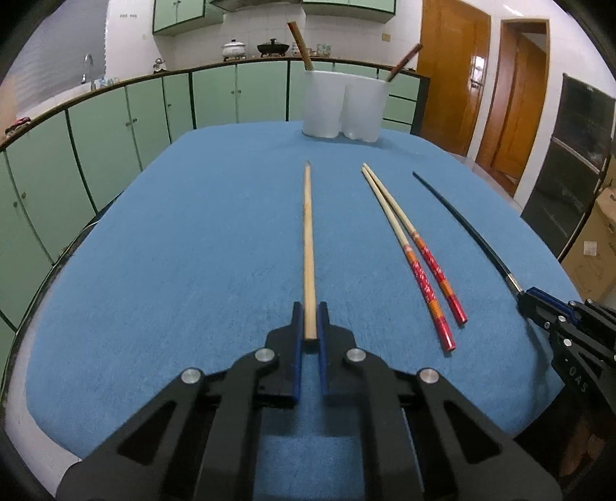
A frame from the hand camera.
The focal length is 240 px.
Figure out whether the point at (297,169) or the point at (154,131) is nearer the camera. point at (297,169)
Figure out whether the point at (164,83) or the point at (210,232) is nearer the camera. point at (210,232)
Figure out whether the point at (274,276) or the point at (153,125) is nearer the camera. point at (274,276)
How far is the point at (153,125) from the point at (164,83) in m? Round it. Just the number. 0.41
